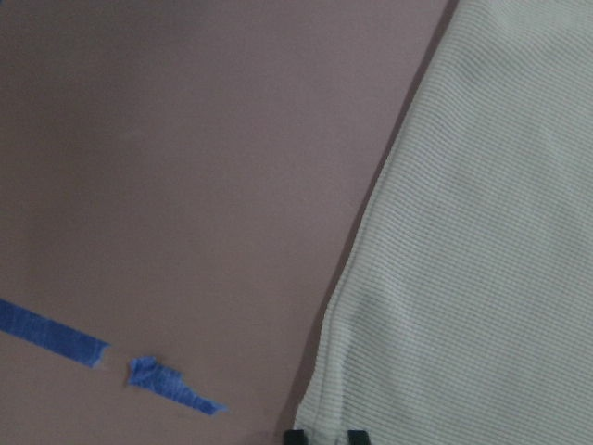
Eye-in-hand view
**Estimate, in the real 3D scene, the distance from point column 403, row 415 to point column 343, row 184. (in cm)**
About 9.4 centimeters.

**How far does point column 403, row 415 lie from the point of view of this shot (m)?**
About 0.169 meters.

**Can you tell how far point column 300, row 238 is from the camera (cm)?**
About 16.8 centimeters.

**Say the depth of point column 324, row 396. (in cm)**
About 16.3 centimeters.

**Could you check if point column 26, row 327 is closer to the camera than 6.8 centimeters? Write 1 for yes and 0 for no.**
0

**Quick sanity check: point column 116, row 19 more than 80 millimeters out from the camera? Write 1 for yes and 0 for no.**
1

